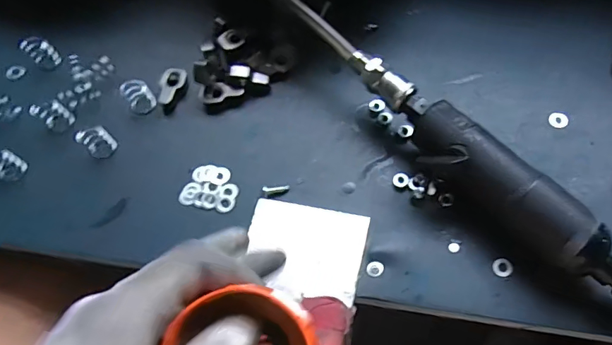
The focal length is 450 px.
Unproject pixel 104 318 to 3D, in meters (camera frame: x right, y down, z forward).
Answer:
(-0.075, 0.056, 0.183)

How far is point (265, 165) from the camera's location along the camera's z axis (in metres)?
0.320

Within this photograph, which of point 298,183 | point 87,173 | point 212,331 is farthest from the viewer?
point 87,173

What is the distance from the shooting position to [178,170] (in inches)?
12.98

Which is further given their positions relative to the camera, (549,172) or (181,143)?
(181,143)

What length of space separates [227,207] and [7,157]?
0.472 ft

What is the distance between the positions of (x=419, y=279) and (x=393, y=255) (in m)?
0.023

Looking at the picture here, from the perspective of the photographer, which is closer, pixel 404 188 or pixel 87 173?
pixel 404 188

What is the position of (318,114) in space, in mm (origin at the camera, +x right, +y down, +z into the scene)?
(11, -42, 337)

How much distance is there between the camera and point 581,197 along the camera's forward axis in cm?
28.3

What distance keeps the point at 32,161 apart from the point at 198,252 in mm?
201

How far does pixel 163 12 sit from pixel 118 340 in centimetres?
30.4

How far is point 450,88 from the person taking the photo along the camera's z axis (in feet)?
1.082

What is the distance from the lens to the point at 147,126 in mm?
350

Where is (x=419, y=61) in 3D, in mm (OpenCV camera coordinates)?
(88, -84, 341)

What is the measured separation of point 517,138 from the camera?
309mm

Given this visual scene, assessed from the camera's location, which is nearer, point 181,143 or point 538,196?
point 538,196

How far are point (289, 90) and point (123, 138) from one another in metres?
0.121

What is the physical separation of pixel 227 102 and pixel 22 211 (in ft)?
0.497

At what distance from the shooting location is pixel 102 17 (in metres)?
0.421

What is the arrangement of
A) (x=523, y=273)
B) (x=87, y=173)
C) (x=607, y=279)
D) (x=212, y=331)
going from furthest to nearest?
1. (x=87, y=173)
2. (x=523, y=273)
3. (x=607, y=279)
4. (x=212, y=331)

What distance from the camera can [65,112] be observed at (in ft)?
1.154

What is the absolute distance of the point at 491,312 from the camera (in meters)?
0.266
